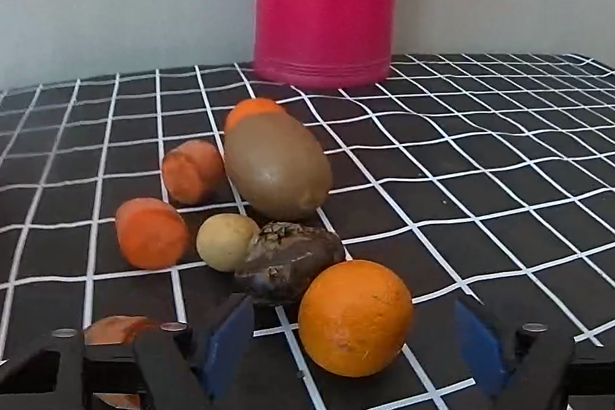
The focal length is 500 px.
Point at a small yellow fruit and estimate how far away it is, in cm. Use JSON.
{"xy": [226, 241], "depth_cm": 19.2}
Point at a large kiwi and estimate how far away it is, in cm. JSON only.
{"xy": [277, 166], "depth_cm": 22.3}
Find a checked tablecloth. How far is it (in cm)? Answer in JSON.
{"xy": [518, 179], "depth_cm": 29.9}
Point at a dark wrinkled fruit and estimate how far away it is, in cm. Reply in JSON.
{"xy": [287, 261], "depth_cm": 16.8}
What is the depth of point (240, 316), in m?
0.122
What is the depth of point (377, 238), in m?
0.235
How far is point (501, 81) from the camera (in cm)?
48.8
